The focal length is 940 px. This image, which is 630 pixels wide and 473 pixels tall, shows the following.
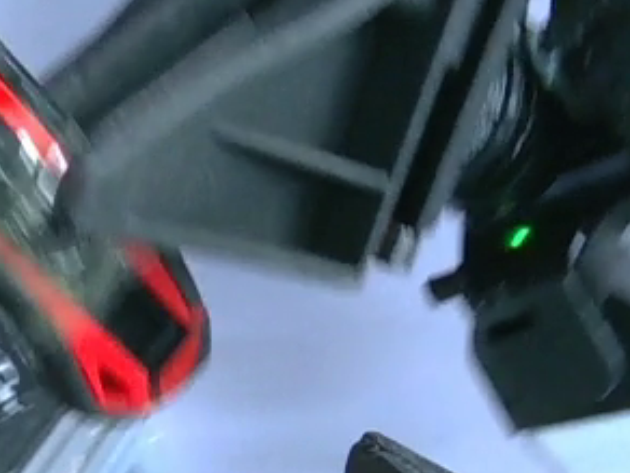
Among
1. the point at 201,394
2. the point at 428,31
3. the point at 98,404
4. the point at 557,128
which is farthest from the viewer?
the point at 201,394

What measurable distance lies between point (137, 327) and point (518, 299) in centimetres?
15.8

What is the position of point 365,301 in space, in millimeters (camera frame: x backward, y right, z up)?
(-745, 36, -51)

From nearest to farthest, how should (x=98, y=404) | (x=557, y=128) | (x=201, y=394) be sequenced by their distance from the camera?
(x=98, y=404) → (x=557, y=128) → (x=201, y=394)

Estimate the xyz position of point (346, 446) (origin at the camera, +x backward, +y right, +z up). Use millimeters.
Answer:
(-807, 25, -179)

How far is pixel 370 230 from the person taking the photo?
21.6cm

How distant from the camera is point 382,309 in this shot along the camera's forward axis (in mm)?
747

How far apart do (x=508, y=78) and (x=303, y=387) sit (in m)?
0.543

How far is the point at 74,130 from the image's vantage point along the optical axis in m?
0.165

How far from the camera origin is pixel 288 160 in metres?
0.202

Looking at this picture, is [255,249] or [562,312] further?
[562,312]

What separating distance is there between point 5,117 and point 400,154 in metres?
0.095

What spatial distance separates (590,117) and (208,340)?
0.466ft

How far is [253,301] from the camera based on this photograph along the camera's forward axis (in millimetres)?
761

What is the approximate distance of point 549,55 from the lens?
0.948ft

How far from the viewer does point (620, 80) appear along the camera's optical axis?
0.281 meters

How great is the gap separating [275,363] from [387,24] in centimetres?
58.9

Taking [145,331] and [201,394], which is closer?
[145,331]

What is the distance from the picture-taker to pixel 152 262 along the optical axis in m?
0.192

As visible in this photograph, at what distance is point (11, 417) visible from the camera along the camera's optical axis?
0.652m

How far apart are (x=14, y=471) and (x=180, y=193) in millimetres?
524

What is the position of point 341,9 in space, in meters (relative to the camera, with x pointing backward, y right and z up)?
(-0.196, 0.004, 0.044)
